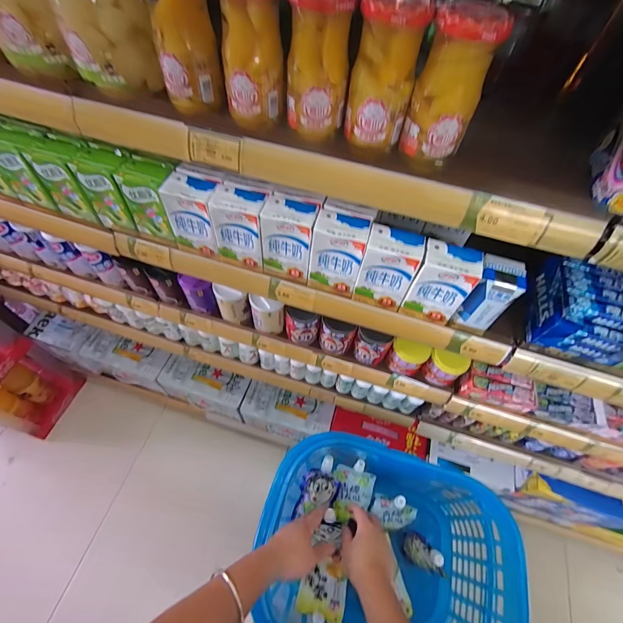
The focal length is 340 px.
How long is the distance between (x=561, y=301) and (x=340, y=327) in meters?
0.312

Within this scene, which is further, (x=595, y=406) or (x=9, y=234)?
(x=9, y=234)

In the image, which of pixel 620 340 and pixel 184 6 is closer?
pixel 184 6

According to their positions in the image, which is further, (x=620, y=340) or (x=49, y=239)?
(x=49, y=239)

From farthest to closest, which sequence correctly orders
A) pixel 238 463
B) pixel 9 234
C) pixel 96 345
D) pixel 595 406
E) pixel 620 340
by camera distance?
pixel 238 463 > pixel 96 345 > pixel 9 234 > pixel 595 406 > pixel 620 340

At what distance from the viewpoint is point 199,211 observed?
16.74 inches

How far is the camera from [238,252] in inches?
18.25

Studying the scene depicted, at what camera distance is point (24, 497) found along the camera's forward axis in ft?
3.980

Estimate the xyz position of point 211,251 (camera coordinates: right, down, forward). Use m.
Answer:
(-0.142, -0.086, 0.481)

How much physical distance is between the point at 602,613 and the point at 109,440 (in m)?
1.801

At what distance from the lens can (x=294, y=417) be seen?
1027mm

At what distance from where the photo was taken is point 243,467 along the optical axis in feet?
4.680

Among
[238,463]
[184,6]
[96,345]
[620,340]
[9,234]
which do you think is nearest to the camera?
[184,6]

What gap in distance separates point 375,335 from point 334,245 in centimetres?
21.1

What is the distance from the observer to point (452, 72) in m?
0.278

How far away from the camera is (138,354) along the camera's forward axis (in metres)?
1.114

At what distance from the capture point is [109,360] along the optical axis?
1.116m

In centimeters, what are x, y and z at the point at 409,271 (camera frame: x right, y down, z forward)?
(11.6, -4.8, 39.6)

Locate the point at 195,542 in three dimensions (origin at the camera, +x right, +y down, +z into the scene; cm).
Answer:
(-43.3, 86.2, 128.5)

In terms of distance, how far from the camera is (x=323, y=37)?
28.7cm

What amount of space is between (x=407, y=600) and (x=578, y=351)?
58.6 centimetres

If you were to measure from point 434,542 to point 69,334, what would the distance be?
1.210m

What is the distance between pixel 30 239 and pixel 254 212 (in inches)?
20.50
